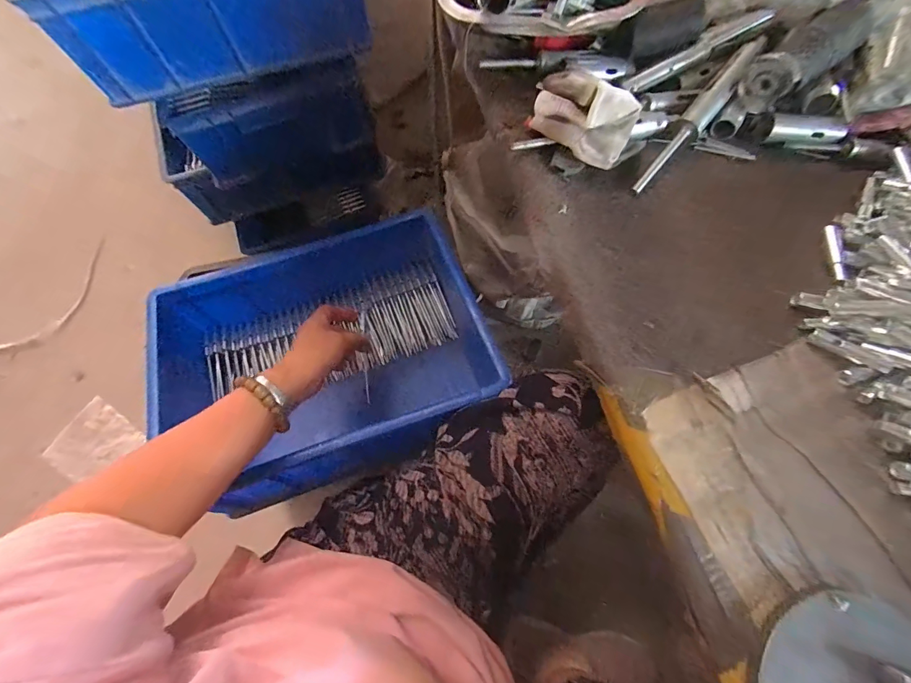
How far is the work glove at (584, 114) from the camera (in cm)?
33.7
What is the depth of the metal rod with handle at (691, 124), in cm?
35.8
